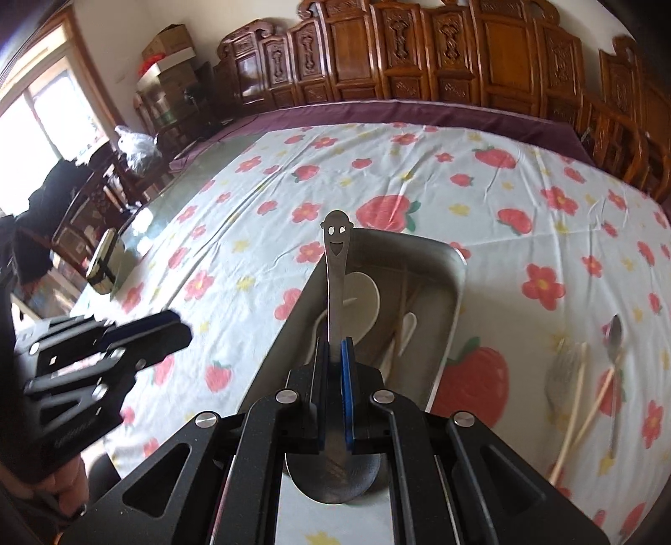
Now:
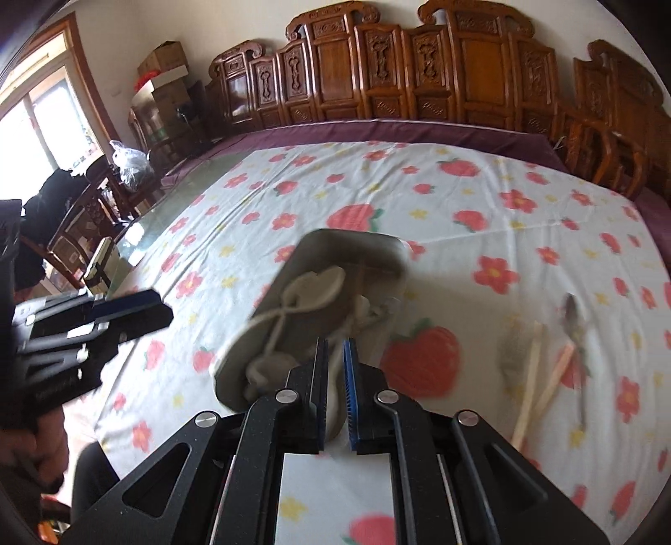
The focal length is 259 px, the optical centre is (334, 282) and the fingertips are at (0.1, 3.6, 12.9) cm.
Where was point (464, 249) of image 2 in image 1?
[511, 254]
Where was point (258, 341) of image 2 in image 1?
[283, 365]
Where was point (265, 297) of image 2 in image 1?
[291, 315]
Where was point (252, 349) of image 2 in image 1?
[277, 375]
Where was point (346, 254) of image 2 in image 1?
[385, 257]
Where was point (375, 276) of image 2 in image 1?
[420, 285]
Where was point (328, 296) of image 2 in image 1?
[367, 310]
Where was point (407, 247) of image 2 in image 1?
[456, 255]
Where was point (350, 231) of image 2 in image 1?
[389, 231]
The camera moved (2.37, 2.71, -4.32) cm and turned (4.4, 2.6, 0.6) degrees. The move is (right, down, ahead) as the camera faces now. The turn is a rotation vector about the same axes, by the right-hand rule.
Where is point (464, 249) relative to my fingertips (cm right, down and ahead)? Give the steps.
In image 1: (511, 254)
Lens distortion: too large to triangulate
Depth ≈ 29.1 cm
Right of the camera ≈ 16.3 cm
Down from the camera ≈ -4.2 cm
Offset = (right, down, depth) - fingertips = (16.3, -4.2, 29.1) - (0.1, 3.6, 12.9) = (16.2, -7.8, 16.2) cm
Is that point where the fingertips would close? no
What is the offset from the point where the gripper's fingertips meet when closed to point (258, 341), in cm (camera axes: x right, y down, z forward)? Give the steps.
In image 1: (283, 365)
Lens distortion: small
With the camera's turn undone = (283, 365) rotated by (-4.4, -2.6, -0.6) degrees = (270, 389)
Parallax in y = 389 - 341 = 48 px
Pixels from centre = 389 - 282 = 107 px
Depth = (focal length × move down - pixels from centre × move ahead) / parallax = (259 × 2.71 - 107 × (-4.32)) / 48 = (701.89 - (-462.24)) / 48 = 1164.13 / 48 = 24.3 cm
Right of the camera ≈ -7.5 cm
Down from the camera ≈ 5.7 cm
Offset = (right, down, depth) - fingertips = (-7.5, 5.7, 24.3) - (0.1, 3.6, 12.9) = (-7.6, 2.1, 11.4) cm
Is that point where the fingertips would close? no
